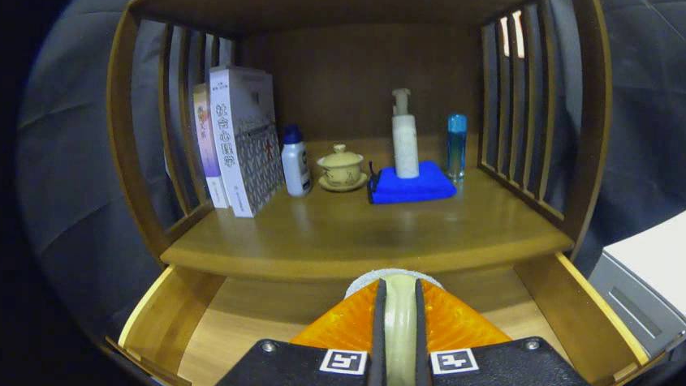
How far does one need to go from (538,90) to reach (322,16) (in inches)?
15.66

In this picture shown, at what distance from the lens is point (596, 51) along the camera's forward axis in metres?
0.132

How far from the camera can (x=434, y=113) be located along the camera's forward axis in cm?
49.8

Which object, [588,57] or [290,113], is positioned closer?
[588,57]

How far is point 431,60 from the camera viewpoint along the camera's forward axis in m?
0.450

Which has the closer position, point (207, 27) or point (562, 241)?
point (562, 241)

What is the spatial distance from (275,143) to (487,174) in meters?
0.426

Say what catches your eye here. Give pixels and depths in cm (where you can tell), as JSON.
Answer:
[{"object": "blue cloth", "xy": [412, 186], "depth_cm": 40.9}, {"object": "wooden countertop", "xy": [359, 238], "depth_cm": 32.2}, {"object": "white box", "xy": [673, 281]}, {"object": "blue cap", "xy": [293, 133], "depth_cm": 42.6}, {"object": "saucer", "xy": [343, 188], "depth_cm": 45.5}, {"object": "slim blue bottle", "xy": [455, 147], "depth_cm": 43.4}]

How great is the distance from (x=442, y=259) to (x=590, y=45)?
0.318m

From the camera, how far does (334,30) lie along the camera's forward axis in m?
0.443

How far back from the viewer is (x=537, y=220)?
287 mm

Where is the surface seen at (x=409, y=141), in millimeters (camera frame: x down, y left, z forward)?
(-104, -116, 451)

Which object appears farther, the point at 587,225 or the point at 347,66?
the point at 347,66

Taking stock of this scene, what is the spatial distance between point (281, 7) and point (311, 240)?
1.324 feet

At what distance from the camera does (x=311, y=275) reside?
0.264 metres

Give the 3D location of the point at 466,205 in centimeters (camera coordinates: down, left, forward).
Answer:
(2.4, -18.1, 36.5)

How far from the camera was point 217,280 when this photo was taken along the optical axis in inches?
15.13

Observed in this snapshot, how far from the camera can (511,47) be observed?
29.8 centimetres
